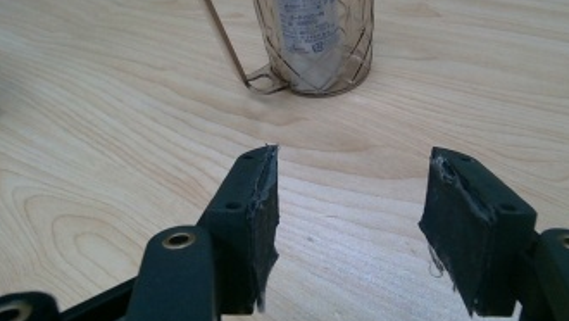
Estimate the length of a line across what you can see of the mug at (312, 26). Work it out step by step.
Actual size ≈ 9.5 cm
Endpoints: (212, 26), (373, 26)
Size in pixels = 373 − 212 = 161 px
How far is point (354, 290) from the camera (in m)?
0.16
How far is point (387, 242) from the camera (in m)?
0.17
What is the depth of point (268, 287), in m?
0.16
